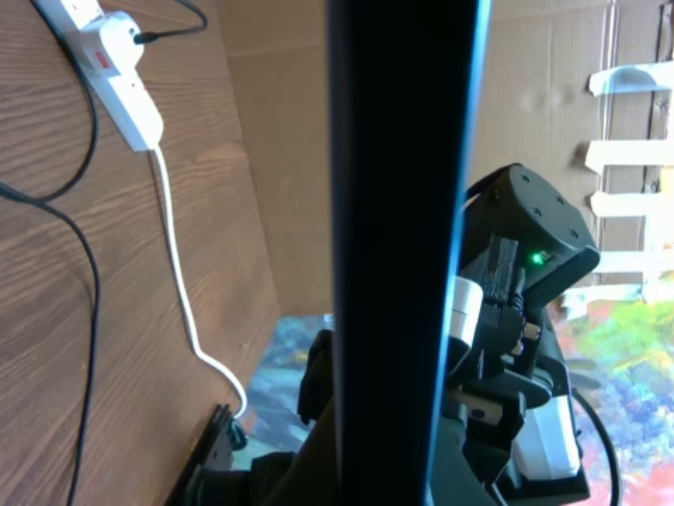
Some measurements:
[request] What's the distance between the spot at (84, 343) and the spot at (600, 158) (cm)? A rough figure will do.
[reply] 95 cm.
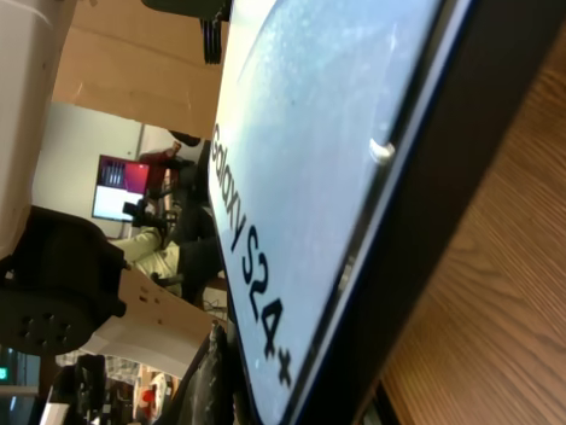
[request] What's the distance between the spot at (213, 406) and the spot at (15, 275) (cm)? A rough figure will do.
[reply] 25 cm.
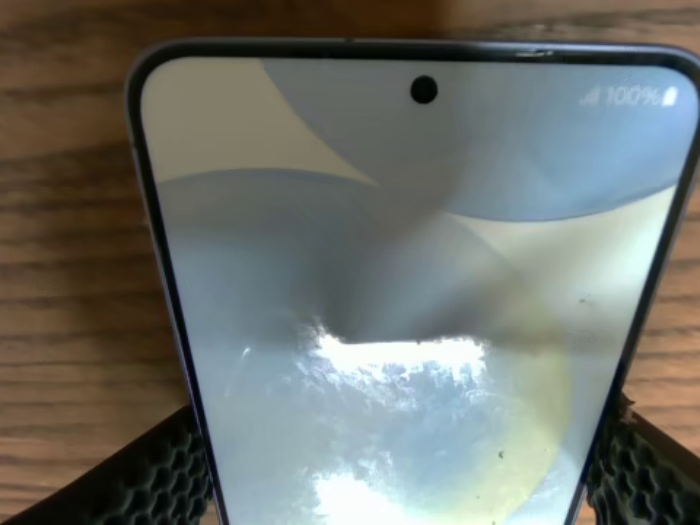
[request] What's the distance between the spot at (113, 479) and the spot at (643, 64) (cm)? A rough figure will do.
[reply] 9 cm.
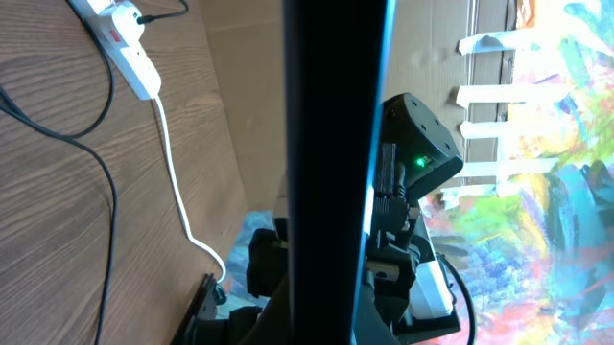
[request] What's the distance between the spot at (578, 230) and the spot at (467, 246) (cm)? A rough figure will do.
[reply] 39 cm.
